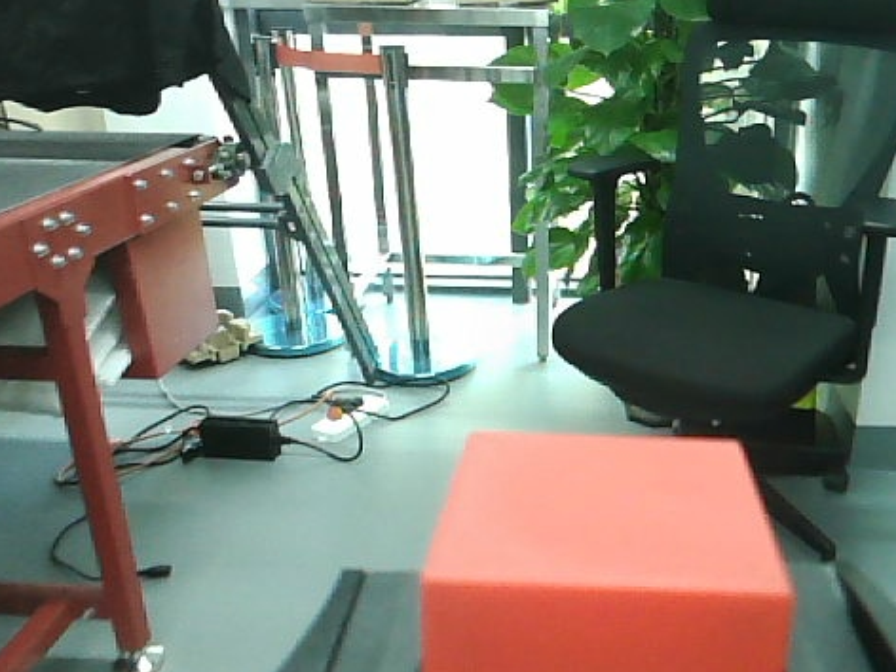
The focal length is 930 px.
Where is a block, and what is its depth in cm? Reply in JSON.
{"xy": [608, 602], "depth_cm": 7.6}
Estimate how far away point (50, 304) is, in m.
1.252
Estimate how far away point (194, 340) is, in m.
1.654
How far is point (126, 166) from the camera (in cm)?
145.7
